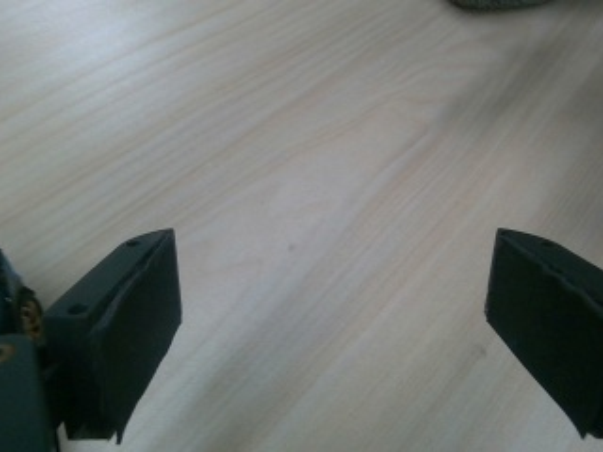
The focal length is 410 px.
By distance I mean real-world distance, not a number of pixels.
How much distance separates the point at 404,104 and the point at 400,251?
0.287 feet

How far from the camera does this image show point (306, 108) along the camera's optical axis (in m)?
0.21

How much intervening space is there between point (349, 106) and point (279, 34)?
64 millimetres

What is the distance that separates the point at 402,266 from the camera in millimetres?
176

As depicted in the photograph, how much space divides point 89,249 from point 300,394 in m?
0.10

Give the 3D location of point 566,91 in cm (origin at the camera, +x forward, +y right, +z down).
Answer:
(24.1, 15.5, -7.9)

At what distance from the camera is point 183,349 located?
14.9 cm

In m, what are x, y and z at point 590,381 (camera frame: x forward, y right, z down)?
(0.068, 0.048, 0.026)

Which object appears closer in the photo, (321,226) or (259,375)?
(259,375)

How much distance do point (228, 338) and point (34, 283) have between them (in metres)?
0.08

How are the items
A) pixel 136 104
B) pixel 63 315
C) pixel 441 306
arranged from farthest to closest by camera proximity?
pixel 136 104
pixel 441 306
pixel 63 315

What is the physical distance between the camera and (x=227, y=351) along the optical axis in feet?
0.49

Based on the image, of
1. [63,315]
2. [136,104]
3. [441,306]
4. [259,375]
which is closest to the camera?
[63,315]

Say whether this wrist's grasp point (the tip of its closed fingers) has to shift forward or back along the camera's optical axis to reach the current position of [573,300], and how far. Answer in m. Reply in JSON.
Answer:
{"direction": "back", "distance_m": 0.042}

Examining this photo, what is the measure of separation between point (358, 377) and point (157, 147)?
0.13m

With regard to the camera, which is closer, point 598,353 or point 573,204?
point 598,353

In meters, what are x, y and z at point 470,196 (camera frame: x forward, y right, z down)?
(0.196, 0.080, -0.014)

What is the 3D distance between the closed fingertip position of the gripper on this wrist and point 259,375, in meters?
0.06

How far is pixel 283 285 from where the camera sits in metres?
0.17

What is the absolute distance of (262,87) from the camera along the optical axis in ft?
0.70

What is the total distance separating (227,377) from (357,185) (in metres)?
0.10

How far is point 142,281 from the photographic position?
78 mm

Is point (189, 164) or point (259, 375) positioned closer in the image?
point (259, 375)

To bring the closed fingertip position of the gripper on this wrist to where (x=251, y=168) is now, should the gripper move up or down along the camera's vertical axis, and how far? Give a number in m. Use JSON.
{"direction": "up", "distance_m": 0.034}

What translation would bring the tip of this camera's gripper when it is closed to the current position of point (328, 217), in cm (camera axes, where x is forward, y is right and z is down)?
(6.8, 0.4, -1.1)

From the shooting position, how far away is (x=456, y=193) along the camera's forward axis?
0.645 feet

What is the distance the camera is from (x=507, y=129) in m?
0.22
